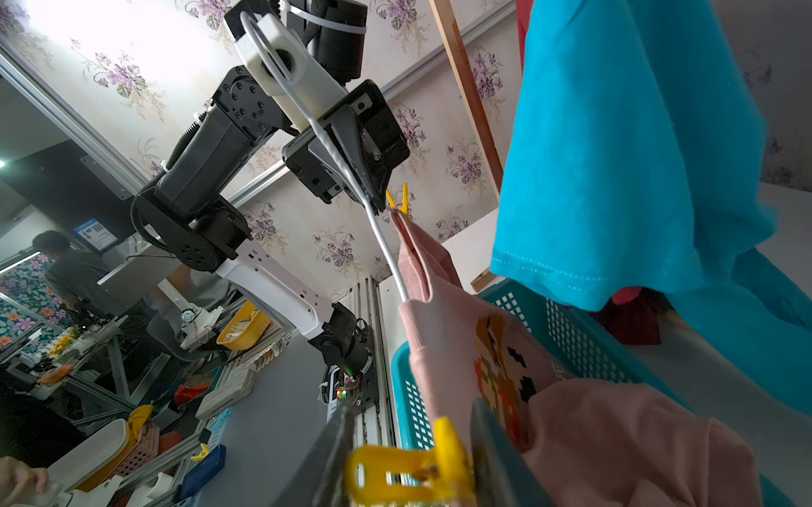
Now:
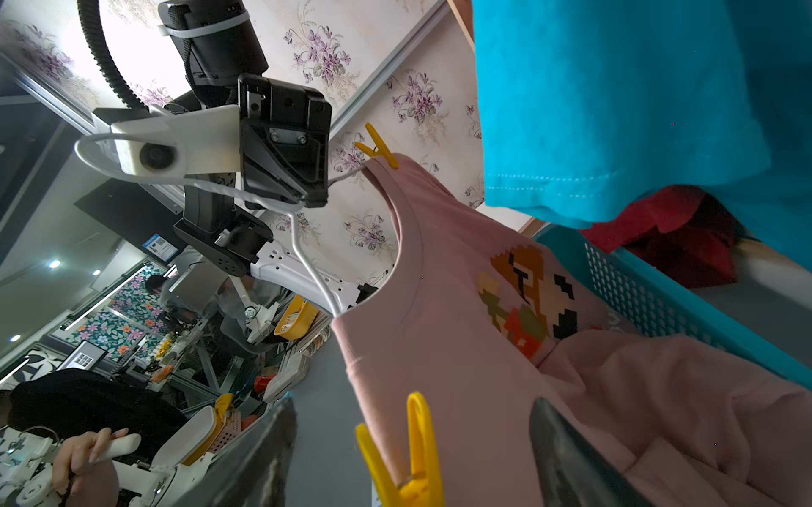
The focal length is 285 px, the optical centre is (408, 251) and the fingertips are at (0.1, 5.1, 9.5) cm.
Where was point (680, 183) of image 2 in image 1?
[645, 286]
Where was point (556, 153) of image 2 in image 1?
[563, 253]
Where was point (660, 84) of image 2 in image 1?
[641, 219]
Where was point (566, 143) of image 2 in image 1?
[572, 249]
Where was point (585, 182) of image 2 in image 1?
[582, 280]
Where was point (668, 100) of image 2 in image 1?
[645, 230]
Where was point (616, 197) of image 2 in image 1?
[603, 295]
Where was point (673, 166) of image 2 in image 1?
[641, 274]
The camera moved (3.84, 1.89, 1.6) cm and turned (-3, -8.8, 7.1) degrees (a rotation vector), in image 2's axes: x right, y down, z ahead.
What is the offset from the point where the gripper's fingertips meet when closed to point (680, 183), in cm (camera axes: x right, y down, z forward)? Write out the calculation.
Same point in image 1: (645, 286)
Lens distortion: small, but non-square pixels can throw off triangulation
Estimated depth: about 11.4 cm
Right of the camera = (x - centre x) * depth / focal length = (680 - 408) * 11.4 / 285 = 10.9 cm
Down from the camera = (y - centre y) * depth / focal length = (183 - 251) * 11.4 / 285 = -2.7 cm
From the fingertips = (right, down, depth) - fingertips = (10.9, -2.7, 11.4) - (0.1, 5.1, 9.5) = (10.8, -7.8, 1.9) cm
Would closing now pinch that exact spot? no
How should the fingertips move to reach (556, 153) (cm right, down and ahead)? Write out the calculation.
Same point in image 1: (563, 253)
Lens distortion: small
With the camera's turn undone = (563, 253) rotated by (3, 8.8, -7.1) degrees = (624, 213)
Parallax in x = 624 - 556 = 68 px
Pixels from centre = 624 - 408 = 216 px
Depth = (focal length * move right - pixels from centre * move ahead) / parallax = (285 * 3.84 - 216 * 1.6) / 68 = (1094.4 - 345.6) / 68 = 748.8 / 68 = 11.0 cm
Right of the camera: about 5.8 cm
Down from the camera: about -3.5 cm
From the fingertips = (right, down, depth) - fingertips = (5.8, -3.5, 11.0) - (0.1, 5.1, 9.5) = (5.7, -8.6, 1.5) cm
Would closing now pinch that exact spot? no
